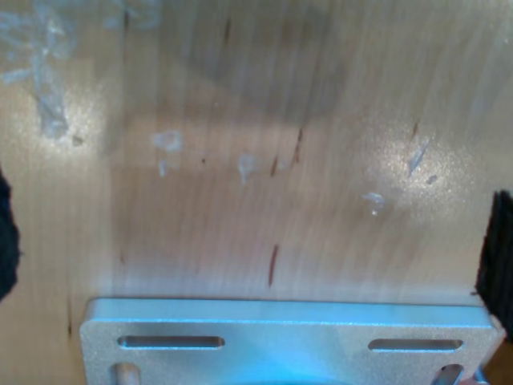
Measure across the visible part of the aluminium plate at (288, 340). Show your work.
Real span ≈ 13.0 cm
Edge pixels: (81, 341), (497, 341)
Span in pixels = 497 - 81 = 416 px
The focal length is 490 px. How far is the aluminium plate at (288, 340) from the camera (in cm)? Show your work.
Distance from the camera = focal length * real span / span in pixels = 490 * 13.0 / 416 = 15.3 cm
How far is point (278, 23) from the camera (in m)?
0.10
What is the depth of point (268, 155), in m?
0.12
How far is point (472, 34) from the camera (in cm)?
11.0
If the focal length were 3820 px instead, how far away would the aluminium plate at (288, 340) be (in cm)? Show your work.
Distance from the camera = focal length * real span / span in pixels = 3820 * 13.0 / 416 = 119.4 cm
